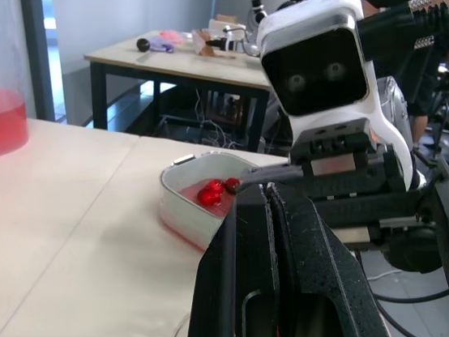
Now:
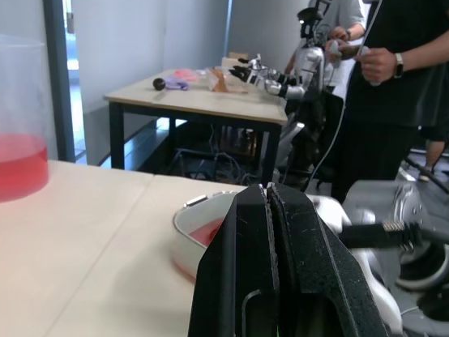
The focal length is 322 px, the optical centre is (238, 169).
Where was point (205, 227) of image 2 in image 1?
[193, 186]
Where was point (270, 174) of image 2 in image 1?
[256, 142]
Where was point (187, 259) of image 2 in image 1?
[176, 217]
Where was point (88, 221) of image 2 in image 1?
[72, 180]
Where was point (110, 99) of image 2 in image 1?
[91, 59]
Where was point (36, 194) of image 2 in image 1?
[16, 153]
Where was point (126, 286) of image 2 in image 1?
[112, 243]
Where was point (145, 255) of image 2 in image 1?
[132, 214]
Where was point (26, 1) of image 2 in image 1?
out of view
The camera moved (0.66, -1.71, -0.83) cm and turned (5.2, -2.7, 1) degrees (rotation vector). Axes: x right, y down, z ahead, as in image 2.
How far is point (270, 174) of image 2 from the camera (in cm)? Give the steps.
Match in image 1: (256, 142)
Lens distortion: small
With the camera's turn undone = (256, 142) rotated by (-5.2, 2.7, -1) degrees = (271, 171)
Shift in y = 171 - 174 = -3 px, too small to triangulate
Depth ≈ 145.1 cm
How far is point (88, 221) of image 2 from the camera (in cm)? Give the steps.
Match in image 1: (72, 180)
Lens distortion: small
With the camera's turn undone = (72, 180) rotated by (-5.2, 2.7, -1) degrees = (90, 212)
Shift in y = 212 - 221 = -9 px, too small to triangulate
Depth ≈ 52.4 cm
